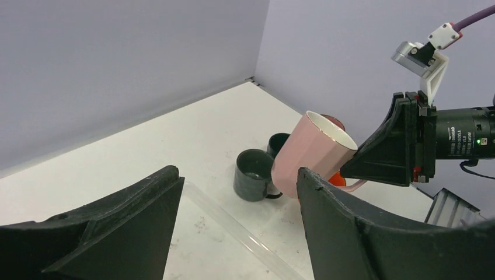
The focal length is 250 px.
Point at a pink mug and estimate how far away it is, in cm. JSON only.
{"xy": [319, 148], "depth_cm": 31.4}
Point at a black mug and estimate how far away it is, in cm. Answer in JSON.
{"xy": [255, 160], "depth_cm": 59.1}
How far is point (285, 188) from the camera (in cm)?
35.4
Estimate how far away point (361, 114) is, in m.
0.79
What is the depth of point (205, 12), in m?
0.69
